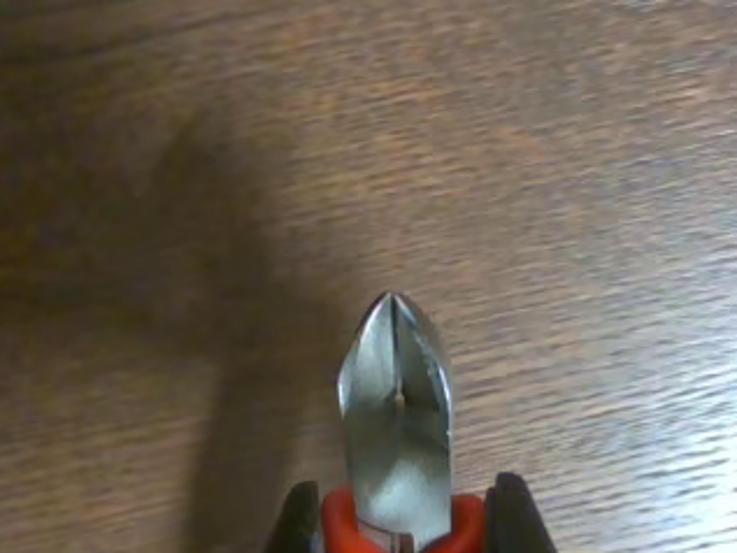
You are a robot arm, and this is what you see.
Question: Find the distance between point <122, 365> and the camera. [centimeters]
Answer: approx. 12.6cm

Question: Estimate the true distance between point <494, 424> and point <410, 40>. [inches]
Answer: approx. 2.5in

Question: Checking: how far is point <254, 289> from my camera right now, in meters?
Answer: approx. 0.121m

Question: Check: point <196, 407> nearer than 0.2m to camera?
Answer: yes

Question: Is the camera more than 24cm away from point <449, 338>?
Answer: no

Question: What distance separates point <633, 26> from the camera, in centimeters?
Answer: approx. 10.8cm

